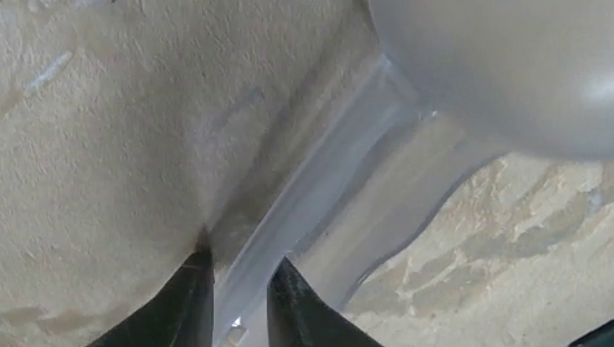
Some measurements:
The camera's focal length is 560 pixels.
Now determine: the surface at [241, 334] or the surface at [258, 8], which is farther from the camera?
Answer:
The surface at [241, 334]
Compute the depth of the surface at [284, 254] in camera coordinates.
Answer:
About 153 mm
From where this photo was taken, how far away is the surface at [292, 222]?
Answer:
About 145 mm
